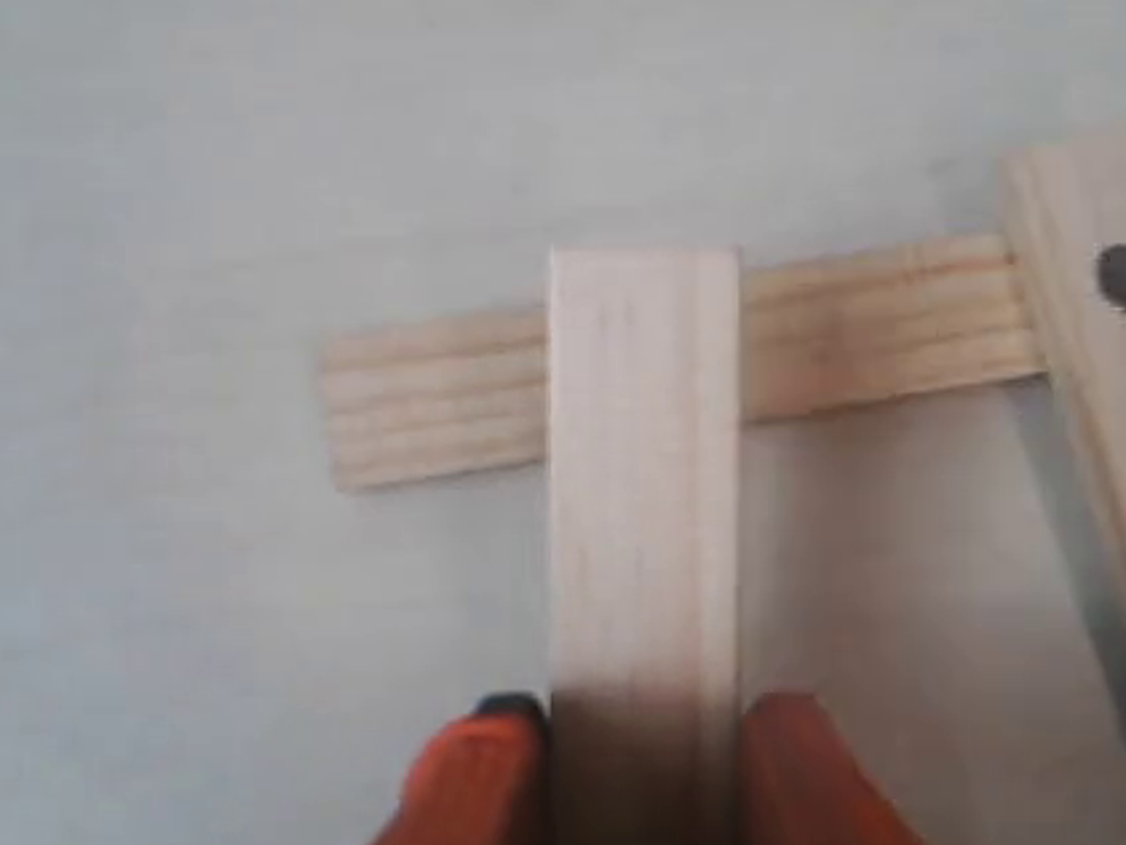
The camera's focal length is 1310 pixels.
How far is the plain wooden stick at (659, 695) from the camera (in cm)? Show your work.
Actual span ≈ 1.5 cm
Endpoints: (553, 695), (737, 695)
Span in pixels = 737 - 553 = 184 px
Distance from the camera = focal length * actual span / span in pixels = 1310 * 1.5 / 184 = 10.7 cm
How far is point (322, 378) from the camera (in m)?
0.147
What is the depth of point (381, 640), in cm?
14.7
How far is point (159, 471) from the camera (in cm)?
14.8
